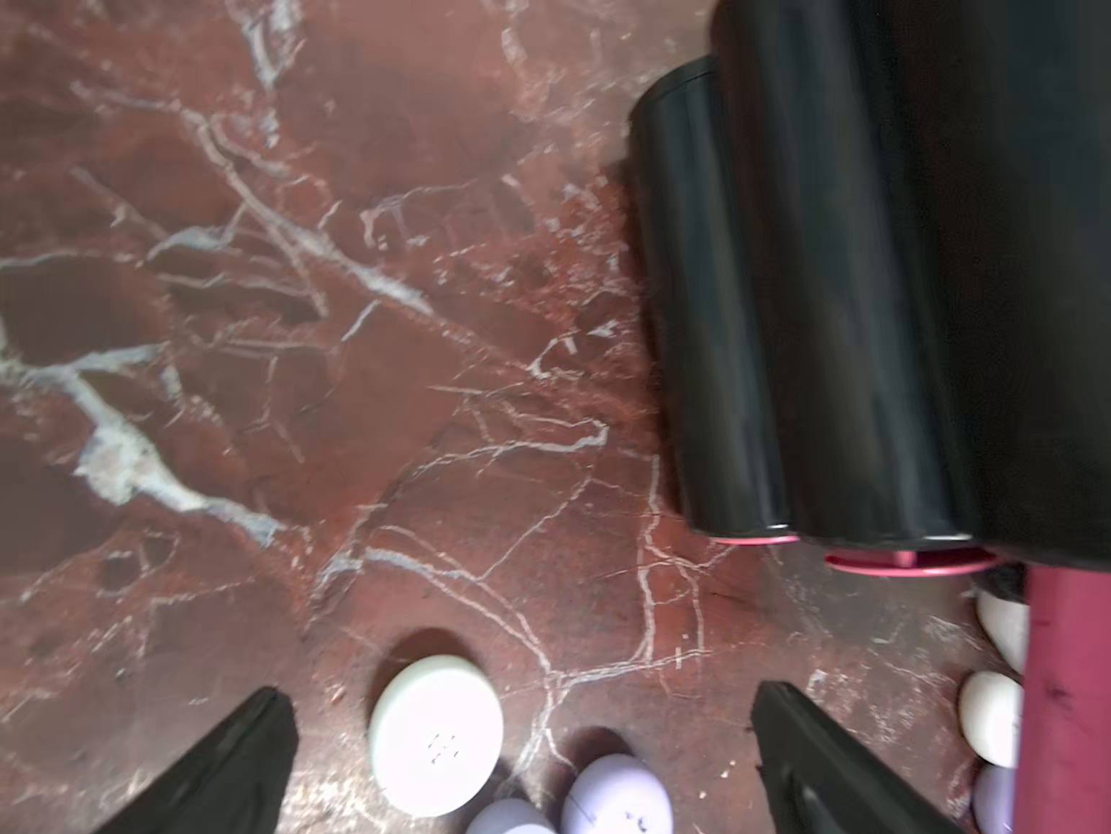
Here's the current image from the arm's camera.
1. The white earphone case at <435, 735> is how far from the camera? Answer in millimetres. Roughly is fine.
approx. 175 millimetres
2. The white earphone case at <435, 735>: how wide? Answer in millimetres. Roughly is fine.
approx. 49 millimetres
